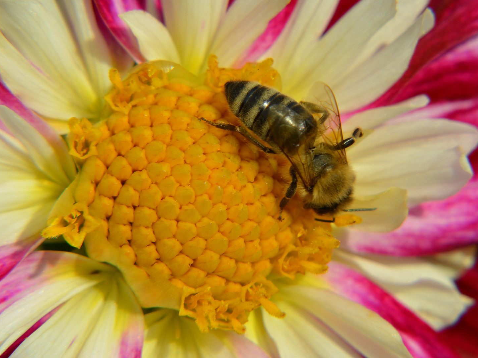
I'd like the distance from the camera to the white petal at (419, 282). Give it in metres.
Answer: 0.067 m
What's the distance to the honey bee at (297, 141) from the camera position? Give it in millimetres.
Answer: 62 mm
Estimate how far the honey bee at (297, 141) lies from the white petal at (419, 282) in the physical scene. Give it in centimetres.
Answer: 1.5 cm
